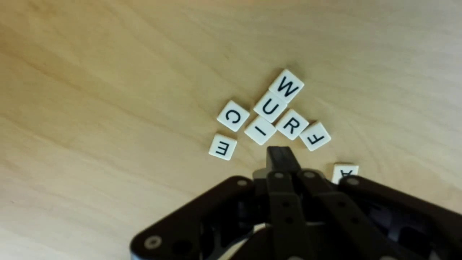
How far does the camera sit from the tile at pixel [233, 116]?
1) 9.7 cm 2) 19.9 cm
2

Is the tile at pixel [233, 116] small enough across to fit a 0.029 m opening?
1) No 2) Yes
2

